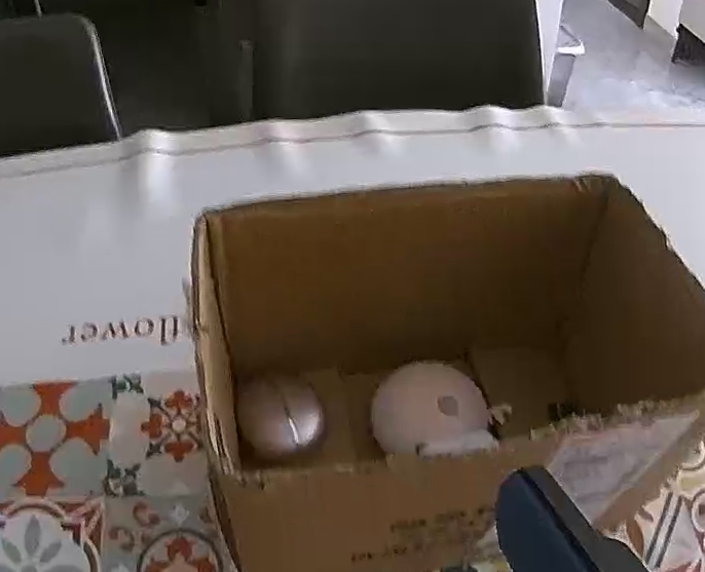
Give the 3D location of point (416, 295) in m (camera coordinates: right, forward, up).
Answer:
(0.038, 0.373, -0.005)

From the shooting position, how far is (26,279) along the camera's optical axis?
1.555 feet

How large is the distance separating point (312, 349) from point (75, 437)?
0.168 meters

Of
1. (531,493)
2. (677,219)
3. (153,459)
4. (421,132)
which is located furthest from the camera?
(421,132)

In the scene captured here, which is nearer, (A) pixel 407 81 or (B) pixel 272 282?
(B) pixel 272 282

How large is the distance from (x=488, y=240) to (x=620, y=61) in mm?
2538

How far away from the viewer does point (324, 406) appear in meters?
0.391

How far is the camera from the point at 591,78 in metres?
2.294

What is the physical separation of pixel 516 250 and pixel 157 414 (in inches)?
9.82

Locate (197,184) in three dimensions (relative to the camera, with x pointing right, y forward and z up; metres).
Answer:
(-0.140, 0.562, 0.094)

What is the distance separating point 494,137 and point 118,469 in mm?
477

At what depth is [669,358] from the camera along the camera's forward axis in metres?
0.302

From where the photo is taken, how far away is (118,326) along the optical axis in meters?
0.445

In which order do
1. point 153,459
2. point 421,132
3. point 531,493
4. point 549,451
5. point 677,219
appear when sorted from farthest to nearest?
point 421,132, point 677,219, point 153,459, point 549,451, point 531,493

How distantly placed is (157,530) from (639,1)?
3502mm

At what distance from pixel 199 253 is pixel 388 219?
0.101 m

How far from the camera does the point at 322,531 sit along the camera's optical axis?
0.249 metres

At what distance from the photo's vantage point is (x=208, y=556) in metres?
0.333

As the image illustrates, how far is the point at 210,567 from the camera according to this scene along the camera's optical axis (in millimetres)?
328

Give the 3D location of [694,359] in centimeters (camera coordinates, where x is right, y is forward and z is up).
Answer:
(17.2, 28.1, -3.5)

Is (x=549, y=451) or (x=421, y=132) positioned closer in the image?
(x=549, y=451)

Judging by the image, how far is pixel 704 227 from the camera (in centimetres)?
55.1
